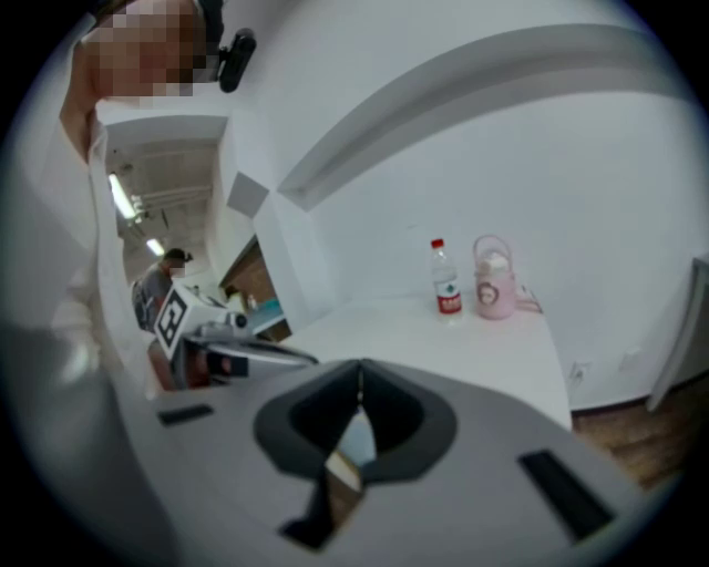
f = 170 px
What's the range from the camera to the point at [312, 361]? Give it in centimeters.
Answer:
14.0 cm
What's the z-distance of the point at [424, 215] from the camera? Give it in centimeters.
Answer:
55.2 cm
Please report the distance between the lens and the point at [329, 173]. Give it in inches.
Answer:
28.7 in
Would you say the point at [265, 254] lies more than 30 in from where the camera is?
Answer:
yes
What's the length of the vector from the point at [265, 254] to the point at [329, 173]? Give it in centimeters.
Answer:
67.8 cm
